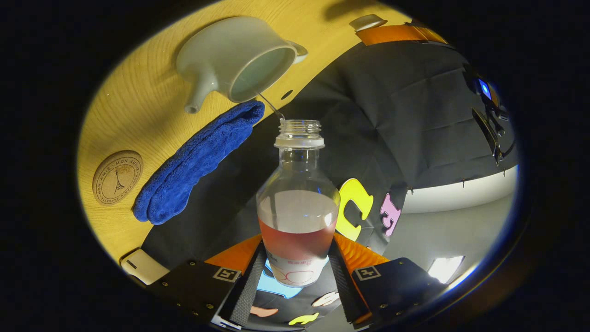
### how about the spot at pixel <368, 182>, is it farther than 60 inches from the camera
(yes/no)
no

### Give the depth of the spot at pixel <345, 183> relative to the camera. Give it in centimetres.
65.1 centimetres

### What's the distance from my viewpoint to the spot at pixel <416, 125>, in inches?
23.5 inches

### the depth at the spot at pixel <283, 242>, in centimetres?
8.5 centimetres

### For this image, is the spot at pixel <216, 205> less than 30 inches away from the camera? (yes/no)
yes

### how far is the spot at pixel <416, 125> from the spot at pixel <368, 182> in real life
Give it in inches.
19.2 inches

